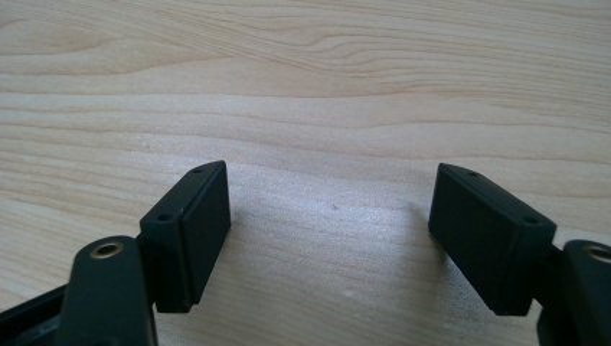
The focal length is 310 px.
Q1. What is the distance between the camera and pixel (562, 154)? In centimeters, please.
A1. 12.0 centimeters.

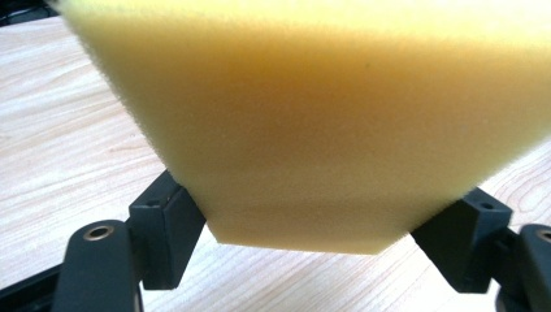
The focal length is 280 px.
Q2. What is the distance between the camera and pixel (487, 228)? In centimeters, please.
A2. 6.8 centimeters.

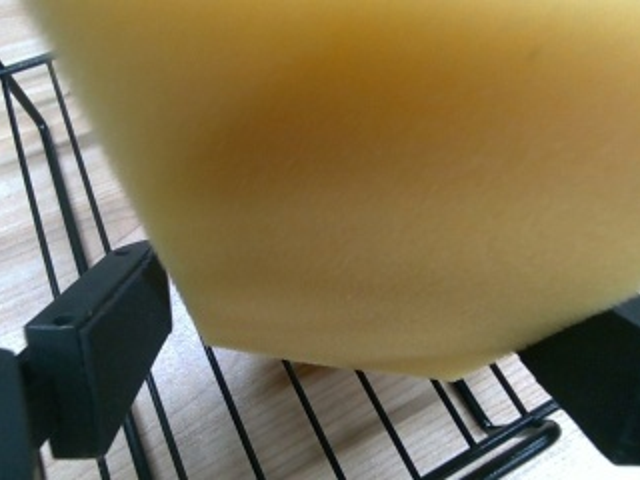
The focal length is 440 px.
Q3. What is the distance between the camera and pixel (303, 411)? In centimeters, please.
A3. 14.6 centimeters.

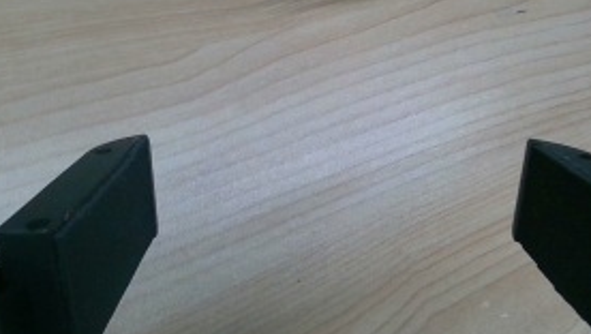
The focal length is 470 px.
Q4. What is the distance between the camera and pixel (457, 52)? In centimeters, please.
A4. 19.9 centimeters.

